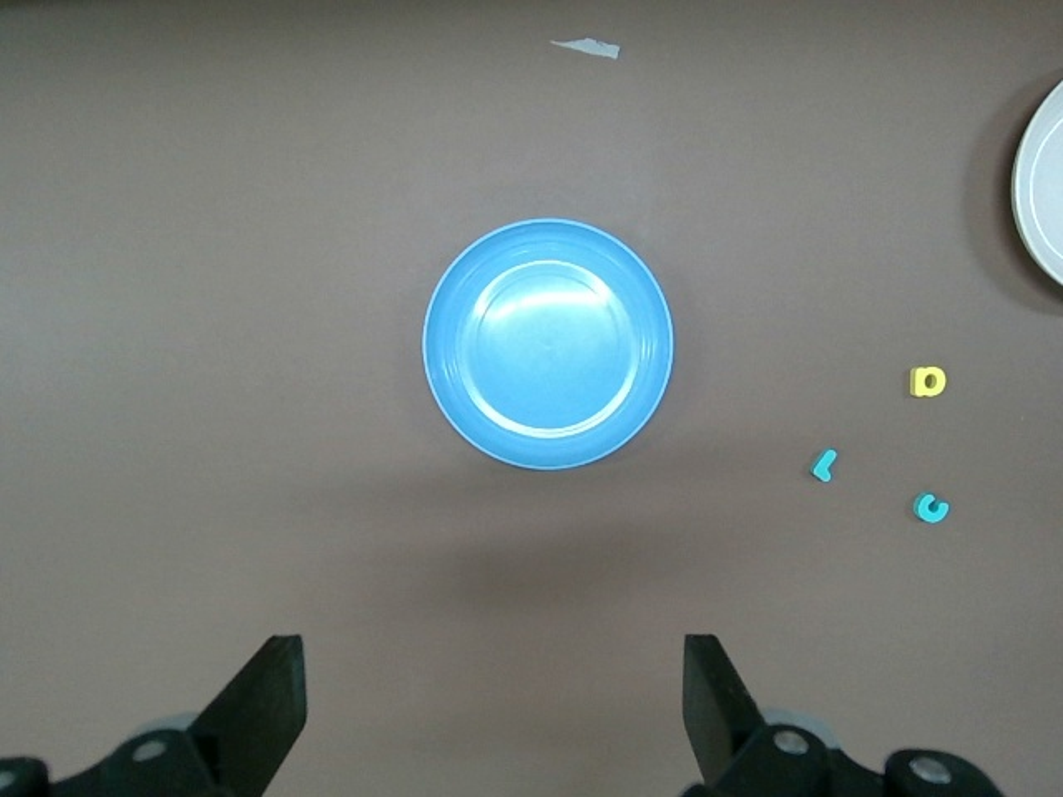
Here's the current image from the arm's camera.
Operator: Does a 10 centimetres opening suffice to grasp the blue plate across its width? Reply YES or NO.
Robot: NO
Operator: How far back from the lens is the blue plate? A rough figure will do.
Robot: Around 52 centimetres
